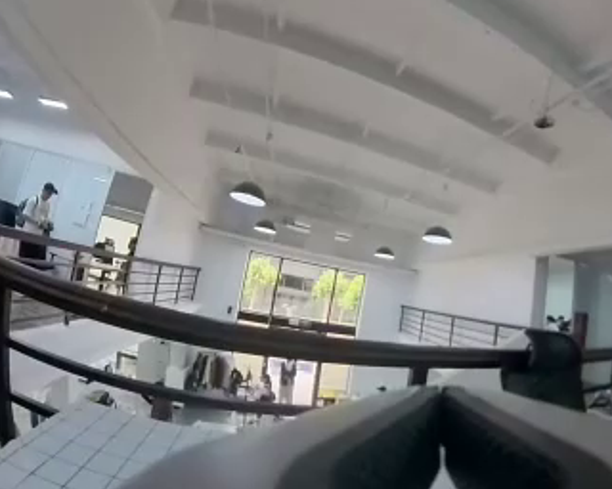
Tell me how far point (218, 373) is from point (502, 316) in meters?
5.900

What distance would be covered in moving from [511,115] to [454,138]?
3.181 feet

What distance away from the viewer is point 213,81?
4.204 metres

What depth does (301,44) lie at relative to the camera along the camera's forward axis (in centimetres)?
296.5

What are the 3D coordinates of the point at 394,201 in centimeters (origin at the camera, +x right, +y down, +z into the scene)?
(179.9, -91.6, 582.9)

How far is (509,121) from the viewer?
2958 mm

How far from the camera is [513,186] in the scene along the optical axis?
4031 mm

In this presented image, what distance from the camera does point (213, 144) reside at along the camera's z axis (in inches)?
211.50

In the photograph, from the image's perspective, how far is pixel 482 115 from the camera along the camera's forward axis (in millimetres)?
3029

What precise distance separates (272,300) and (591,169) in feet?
20.823

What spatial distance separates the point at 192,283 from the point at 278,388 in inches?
110.58

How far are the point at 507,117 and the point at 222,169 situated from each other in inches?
217.45

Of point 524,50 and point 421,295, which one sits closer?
point 524,50

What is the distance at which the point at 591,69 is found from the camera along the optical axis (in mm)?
1577

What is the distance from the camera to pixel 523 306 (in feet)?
11.634

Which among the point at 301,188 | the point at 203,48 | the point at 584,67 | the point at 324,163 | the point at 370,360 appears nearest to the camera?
the point at 370,360

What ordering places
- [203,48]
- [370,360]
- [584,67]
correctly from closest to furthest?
[370,360]
[584,67]
[203,48]

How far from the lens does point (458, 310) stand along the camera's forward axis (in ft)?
15.832

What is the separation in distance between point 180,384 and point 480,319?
6.423 metres

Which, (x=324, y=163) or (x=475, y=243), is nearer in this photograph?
(x=475, y=243)

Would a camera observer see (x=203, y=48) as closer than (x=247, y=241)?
Yes

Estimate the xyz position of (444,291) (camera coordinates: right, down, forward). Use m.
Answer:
(2.688, 0.971, 5.255)

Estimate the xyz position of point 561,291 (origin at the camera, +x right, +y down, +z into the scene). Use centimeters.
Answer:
(411.4, 84.0, 346.4)
